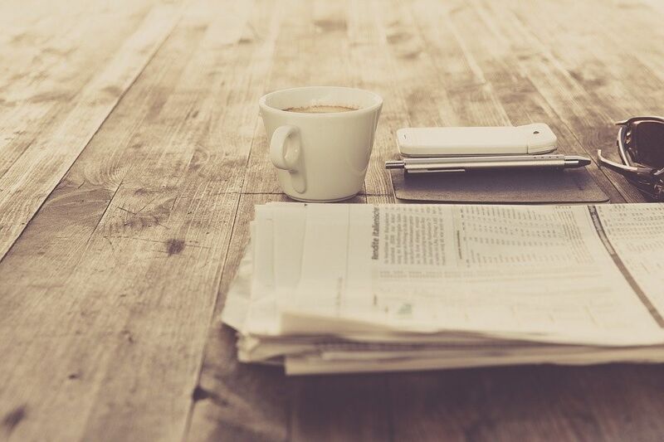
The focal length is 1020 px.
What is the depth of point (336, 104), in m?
0.698
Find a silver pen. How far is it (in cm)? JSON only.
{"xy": [488, 162], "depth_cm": 70.2}
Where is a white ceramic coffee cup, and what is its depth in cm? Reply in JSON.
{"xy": [320, 140], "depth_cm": 65.6}
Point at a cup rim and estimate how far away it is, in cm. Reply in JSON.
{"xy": [323, 114], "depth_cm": 64.7}
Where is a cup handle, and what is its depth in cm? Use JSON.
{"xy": [289, 155], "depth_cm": 66.1}
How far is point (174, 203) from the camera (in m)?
0.691
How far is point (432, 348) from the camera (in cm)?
50.3
